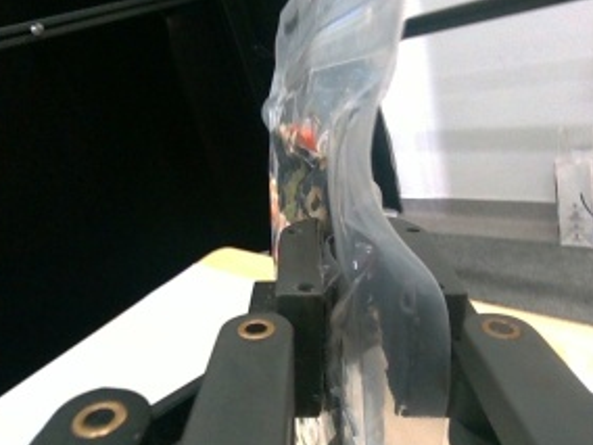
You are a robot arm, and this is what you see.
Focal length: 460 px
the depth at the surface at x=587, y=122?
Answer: Roughly 1.285 metres.
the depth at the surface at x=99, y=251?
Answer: Roughly 1.222 metres.
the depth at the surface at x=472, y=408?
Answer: Roughly 0.068 metres.
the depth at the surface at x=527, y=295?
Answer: Roughly 1.261 metres.
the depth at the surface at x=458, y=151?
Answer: Roughly 1.613 metres.
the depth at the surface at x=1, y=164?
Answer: Roughly 1.050 metres.
